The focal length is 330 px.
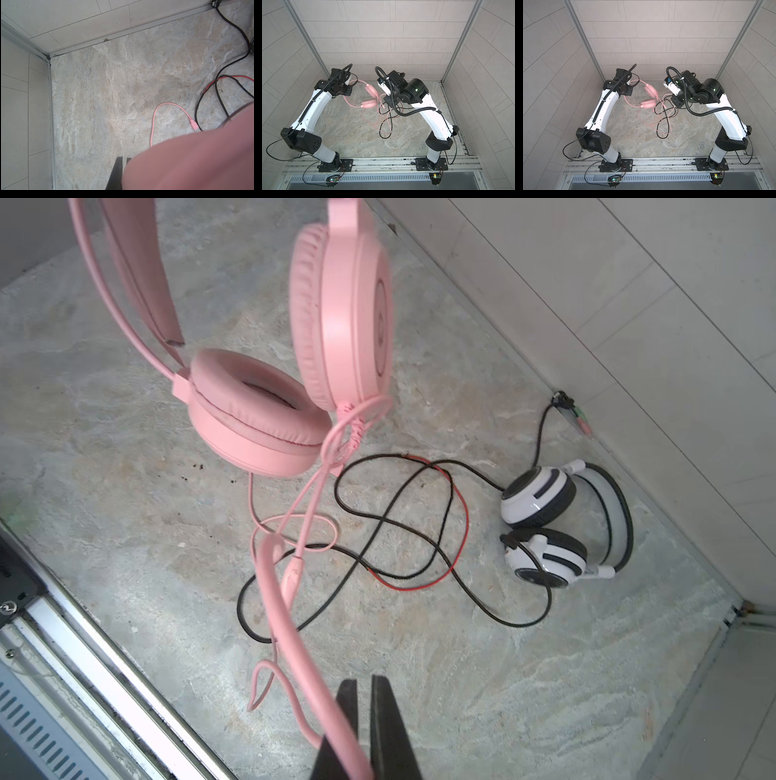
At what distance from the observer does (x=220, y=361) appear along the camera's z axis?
220 mm

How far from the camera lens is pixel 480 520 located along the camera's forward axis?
52.1 centimetres

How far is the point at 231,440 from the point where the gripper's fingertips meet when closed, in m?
0.175

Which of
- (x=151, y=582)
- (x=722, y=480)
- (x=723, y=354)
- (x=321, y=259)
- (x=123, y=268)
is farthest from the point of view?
(x=722, y=480)

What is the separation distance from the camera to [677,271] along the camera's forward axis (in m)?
0.425

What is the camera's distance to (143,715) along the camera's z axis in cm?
36.0

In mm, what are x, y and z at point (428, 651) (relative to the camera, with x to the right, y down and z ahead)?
(55, 217, 459)

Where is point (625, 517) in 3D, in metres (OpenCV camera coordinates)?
(0.371, 0.044, 0.544)

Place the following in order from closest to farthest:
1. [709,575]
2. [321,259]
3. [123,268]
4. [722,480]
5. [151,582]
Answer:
[321,259] < [123,268] < [151,582] < [722,480] < [709,575]

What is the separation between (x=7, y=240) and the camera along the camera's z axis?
1.486ft

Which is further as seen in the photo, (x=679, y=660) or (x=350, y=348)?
(x=679, y=660)

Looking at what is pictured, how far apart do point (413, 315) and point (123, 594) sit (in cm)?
57.5

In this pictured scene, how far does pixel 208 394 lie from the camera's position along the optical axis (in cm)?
20.5

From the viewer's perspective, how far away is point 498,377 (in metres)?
0.585

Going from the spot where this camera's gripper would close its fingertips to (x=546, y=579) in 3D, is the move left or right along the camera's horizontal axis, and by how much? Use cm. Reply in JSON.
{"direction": "right", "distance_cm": 20.9}

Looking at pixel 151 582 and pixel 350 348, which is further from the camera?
pixel 151 582

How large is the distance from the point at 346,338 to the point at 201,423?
11.2 cm

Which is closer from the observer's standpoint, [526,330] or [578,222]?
[578,222]

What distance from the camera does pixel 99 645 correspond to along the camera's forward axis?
365 millimetres

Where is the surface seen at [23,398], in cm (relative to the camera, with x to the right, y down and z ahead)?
(-48.4, -11.4, 40.5)

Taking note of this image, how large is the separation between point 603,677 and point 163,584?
65.5 cm

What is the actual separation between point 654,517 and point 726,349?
0.267 meters

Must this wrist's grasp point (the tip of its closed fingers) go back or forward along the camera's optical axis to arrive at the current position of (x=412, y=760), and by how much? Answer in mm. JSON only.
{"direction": "back", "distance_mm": 29}

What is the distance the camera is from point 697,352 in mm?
460

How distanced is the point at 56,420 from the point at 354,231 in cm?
48.3

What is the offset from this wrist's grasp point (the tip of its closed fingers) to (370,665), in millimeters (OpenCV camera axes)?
(-17, 172, 346)

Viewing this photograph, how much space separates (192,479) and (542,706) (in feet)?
1.939
